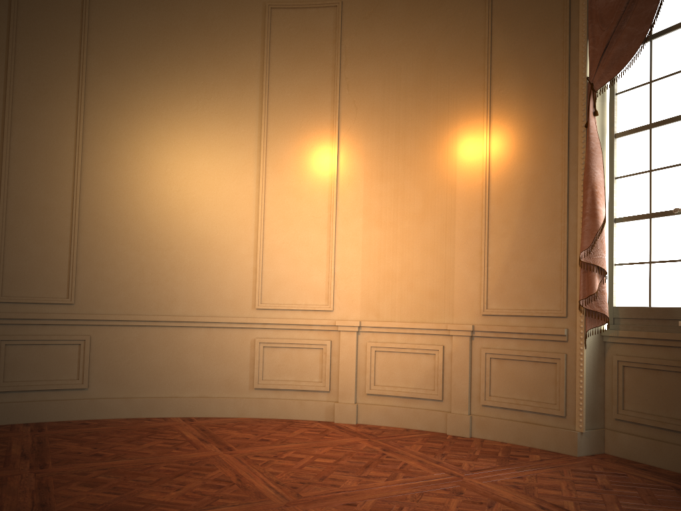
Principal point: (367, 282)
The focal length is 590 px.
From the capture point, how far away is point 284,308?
5279 millimetres

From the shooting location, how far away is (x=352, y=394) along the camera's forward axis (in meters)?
5.11

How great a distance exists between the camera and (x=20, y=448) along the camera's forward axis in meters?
3.95

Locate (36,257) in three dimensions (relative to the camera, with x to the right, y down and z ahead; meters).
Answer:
(-2.72, -0.20, 4.85)

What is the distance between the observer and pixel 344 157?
529 centimetres

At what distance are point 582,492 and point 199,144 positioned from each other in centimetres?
417

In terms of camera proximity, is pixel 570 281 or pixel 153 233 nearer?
pixel 570 281

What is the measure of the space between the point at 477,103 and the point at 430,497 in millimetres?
3165

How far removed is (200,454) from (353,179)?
265 centimetres

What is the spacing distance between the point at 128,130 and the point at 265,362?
2.37 metres

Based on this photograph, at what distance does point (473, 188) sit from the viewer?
480cm

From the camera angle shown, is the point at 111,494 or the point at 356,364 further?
the point at 356,364

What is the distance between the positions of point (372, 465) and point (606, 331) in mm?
1939

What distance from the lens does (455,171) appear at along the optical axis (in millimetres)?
4896

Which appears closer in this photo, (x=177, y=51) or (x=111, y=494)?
(x=111, y=494)

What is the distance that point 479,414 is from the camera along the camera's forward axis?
4674 millimetres

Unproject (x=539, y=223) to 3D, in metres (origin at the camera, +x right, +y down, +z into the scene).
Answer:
(1.29, -0.44, 4.45)

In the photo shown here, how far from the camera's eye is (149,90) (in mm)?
5255

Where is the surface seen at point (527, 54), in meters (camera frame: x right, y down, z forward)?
(1.24, -1.77, 4.59)

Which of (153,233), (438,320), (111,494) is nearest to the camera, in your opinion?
(111,494)

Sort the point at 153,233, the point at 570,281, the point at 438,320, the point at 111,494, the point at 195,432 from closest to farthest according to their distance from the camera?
the point at 111,494 → the point at 570,281 → the point at 195,432 → the point at 438,320 → the point at 153,233

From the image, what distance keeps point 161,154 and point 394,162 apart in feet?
6.82

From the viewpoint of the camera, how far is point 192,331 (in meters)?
5.26
